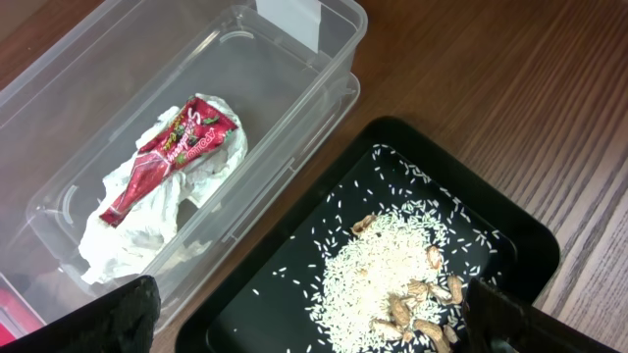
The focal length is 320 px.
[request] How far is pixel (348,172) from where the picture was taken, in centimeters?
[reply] 31.1
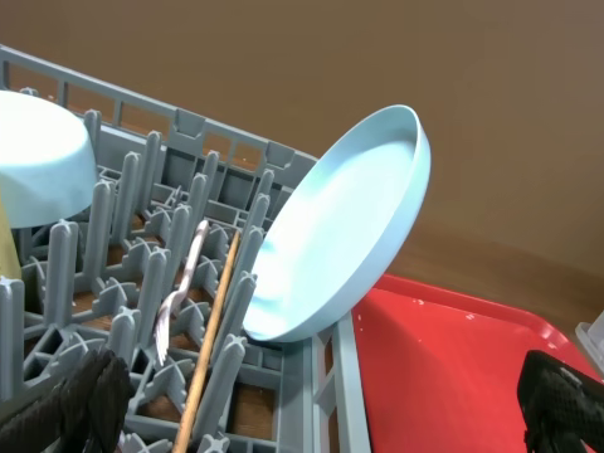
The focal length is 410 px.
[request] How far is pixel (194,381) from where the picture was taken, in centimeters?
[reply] 25.0
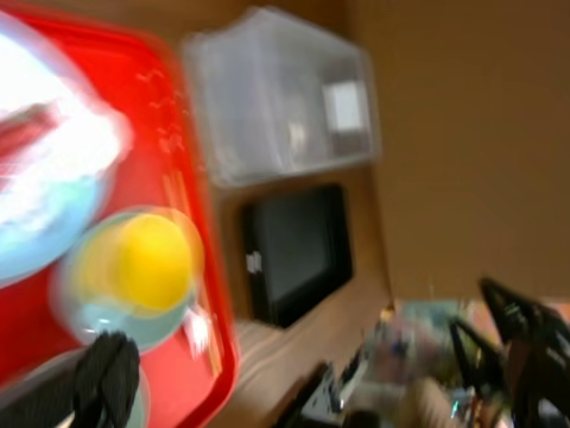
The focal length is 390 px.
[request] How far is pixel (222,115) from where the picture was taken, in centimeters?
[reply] 49.0
